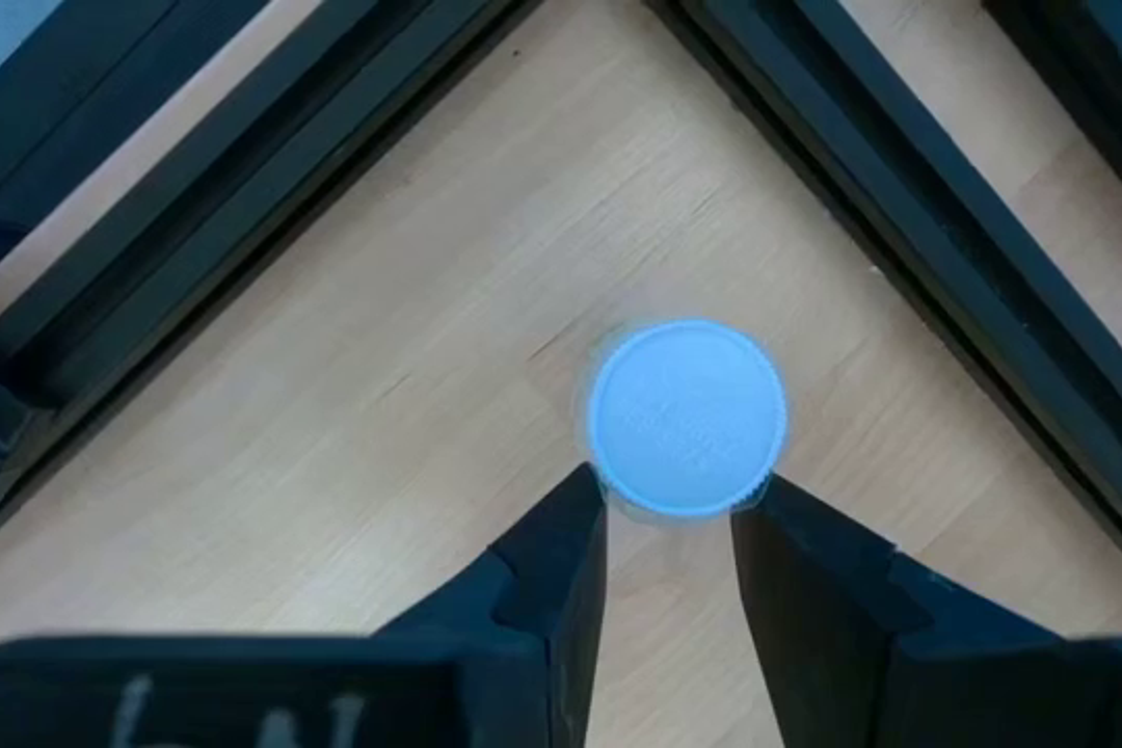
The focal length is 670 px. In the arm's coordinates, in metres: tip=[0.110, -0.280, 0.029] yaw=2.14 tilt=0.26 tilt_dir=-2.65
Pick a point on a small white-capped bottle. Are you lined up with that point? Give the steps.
Small white-capped bottle: pixel (682, 418)
Where the gripper would land: (664, 440)
Error right in the image: about -0.003 m
Error up in the image: about 0.015 m
Image right, in the arm's axes = (cos(yaw), sin(yaw)) = (cos(2.14), sin(2.14)) = (-0.539, 0.842)
Image up, in the arm's axes = (-sin(yaw), cos(yaw)) = (-0.842, -0.539)
Move = error right * image right + error up * image up = -0.003 * (-0.539, 0.842) + 0.015 * (-0.842, -0.539) = (-0.011, -0.011) m
Goal = tip + move = (0.110, -0.280) + (-0.011, -0.011) = (0.099, -0.291) m
Distance to move = sqrt((-0.011)^2 + (-0.011)^2) = 0.016 m
Lined up (within 0.02 m)? 0.016 < 0.02, so yes
